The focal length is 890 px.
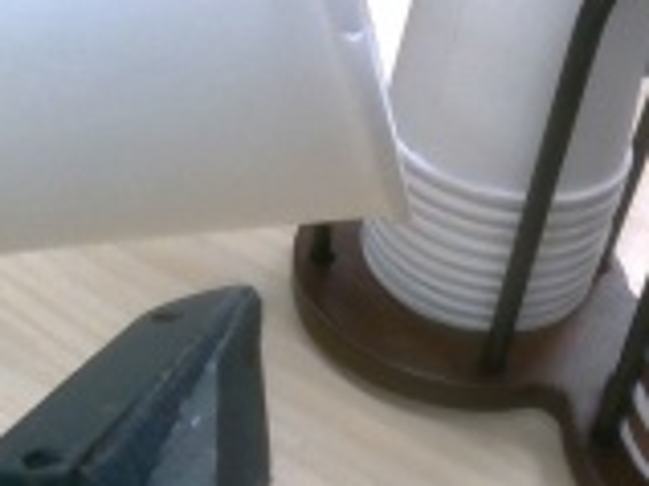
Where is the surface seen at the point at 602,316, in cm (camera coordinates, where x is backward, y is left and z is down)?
(-26.3, -8.5, 2.3)

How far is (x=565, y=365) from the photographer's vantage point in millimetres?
249

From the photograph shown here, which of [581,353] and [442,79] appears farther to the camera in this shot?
[581,353]

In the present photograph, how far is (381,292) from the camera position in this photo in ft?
0.88

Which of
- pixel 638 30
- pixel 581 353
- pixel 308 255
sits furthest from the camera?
pixel 308 255

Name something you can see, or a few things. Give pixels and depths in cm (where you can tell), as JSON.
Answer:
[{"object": "black wire holder", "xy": [479, 365]}, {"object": "held cup", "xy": [10, 6], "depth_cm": 11.9}]

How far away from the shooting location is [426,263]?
250 millimetres

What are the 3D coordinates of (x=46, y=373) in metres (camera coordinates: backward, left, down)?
(-0.255, 0.071, 0.035)

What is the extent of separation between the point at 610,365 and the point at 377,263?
0.07 metres

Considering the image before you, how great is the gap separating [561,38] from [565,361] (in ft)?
0.31

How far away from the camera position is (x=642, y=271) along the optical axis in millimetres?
303

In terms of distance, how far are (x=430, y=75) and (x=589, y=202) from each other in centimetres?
5.4

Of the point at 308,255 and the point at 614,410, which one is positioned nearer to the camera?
the point at 614,410

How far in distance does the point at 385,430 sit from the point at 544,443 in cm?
4.5

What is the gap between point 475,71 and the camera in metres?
0.21

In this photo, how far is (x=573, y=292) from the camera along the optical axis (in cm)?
25.5

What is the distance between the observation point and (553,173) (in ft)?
0.67

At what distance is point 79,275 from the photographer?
0.28 m
